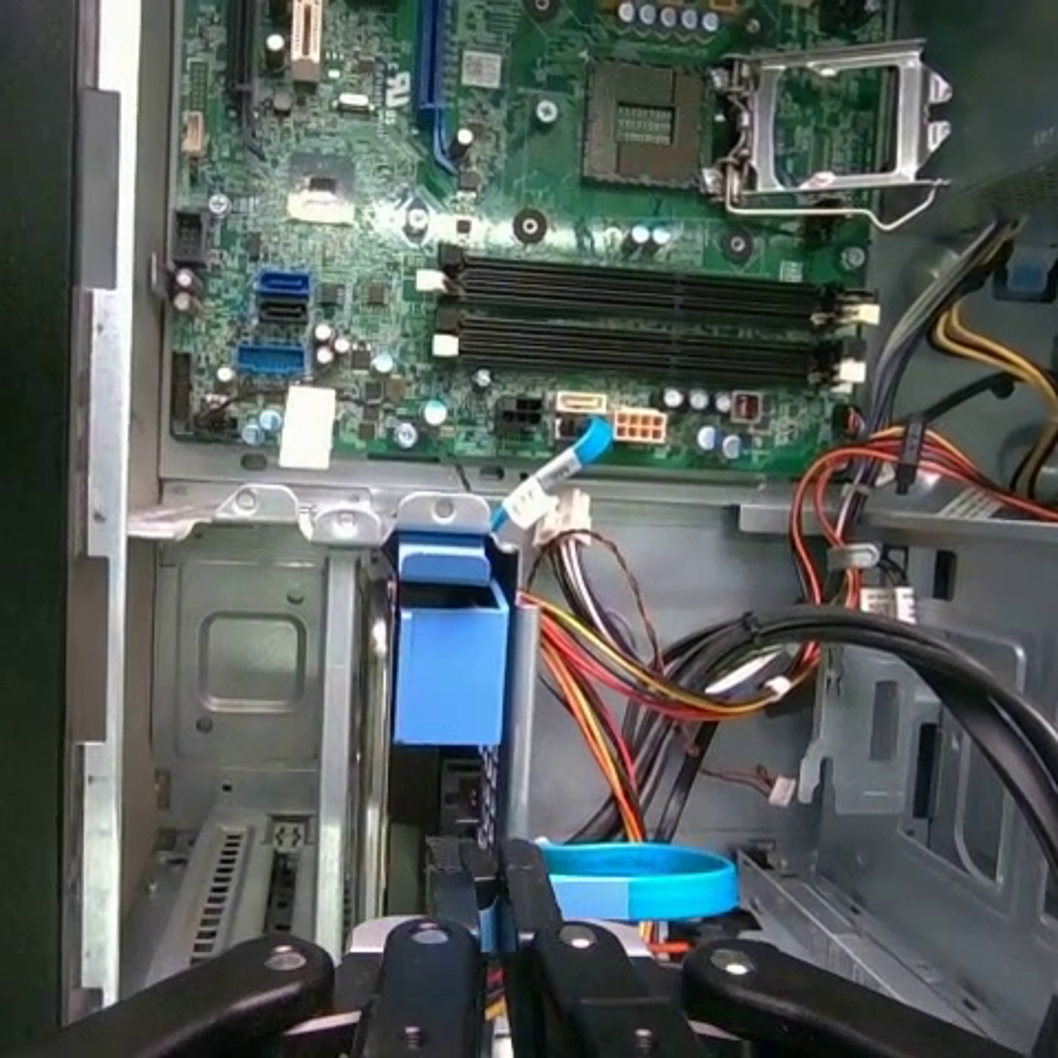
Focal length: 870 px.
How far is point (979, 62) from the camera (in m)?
0.275
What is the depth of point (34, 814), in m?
0.144
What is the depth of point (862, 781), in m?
0.283
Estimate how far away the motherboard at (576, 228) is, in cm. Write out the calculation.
Real span ≈ 24.5 cm
Edge pixels: (171, 213), (867, 239)
Span in pixels = √((867 − 171)² + (239 − 213)²) = 696 px
Depth = focal length × real span ÷ span in pixels = 870 × 24.5 ÷ 696 = 30.6 cm
